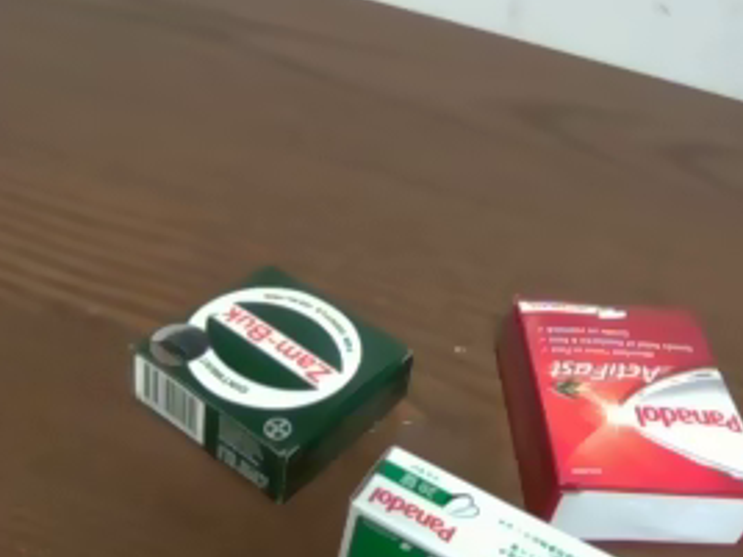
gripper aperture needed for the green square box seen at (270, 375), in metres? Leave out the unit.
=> 0.065
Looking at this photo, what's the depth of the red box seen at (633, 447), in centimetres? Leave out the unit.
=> 28.1
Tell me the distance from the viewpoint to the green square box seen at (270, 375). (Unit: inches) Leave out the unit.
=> 11.0
